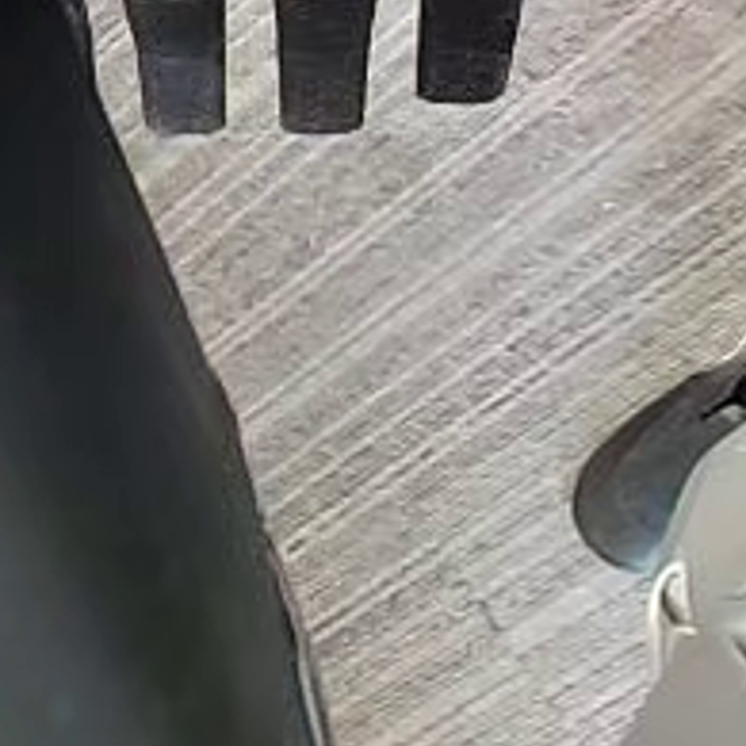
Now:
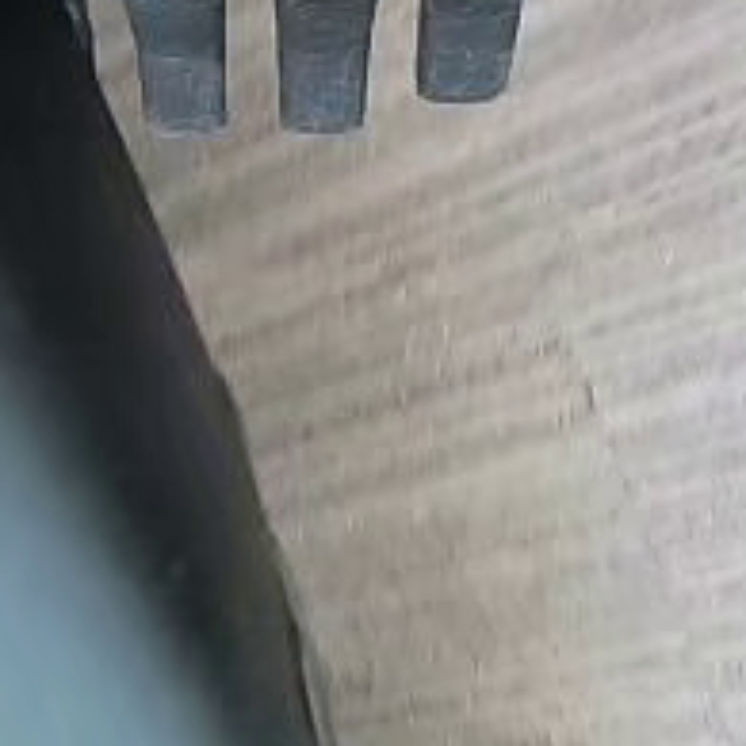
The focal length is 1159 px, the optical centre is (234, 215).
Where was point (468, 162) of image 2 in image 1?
[315, 405]
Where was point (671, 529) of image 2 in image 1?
[602, 739]
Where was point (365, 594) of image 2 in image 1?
out of view
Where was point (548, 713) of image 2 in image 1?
out of view
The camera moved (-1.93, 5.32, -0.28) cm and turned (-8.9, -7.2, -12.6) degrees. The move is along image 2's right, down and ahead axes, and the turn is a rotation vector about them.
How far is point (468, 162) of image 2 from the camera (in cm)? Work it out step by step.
Match in image 1: (315, 405)
Lens distortion: small
With the camera's turn undone = (315, 405) rotated by (8.9, 7.2, 12.6) degrees = (436, 255)
Shift in y = 255 - 162 = 93 px
Pixels from centre = 255 - 215 = 40 px
Depth = (focal length * move down - pixels from centre * move ahead) / shift = (1159 * 5.32 - 40 * (-0.28)) / 93 = (6165.88 - (-11.2)) / 93 = 6177.08 / 93 = 66.4 cm
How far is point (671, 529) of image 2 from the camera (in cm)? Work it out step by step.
Match in image 1: (602, 739)
Lens distortion: small
With the camera's turn undone = (602, 739) rotated by (8.9, 7.2, 12.6) degrees = (636, 633)
Shift in y = 633 - 529 = 104 px
Pixels from centre = 633 - 215 = 418 px
Depth = (focal length * move down - pixels from centre * move ahead) / shift = (1159 * 5.32 - 418 * (-0.28)) / 104 = (6165.88 - (-117.04)) / 104 = 6282.92 / 104 = 60.4 cm
